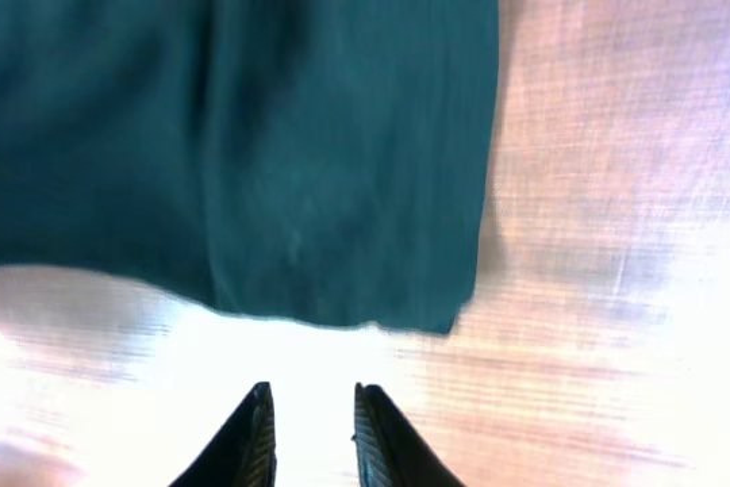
In this image, is the dark fabric located at [222, 149] less than 7.9 cm from the tips of the fingers? True or false?
False
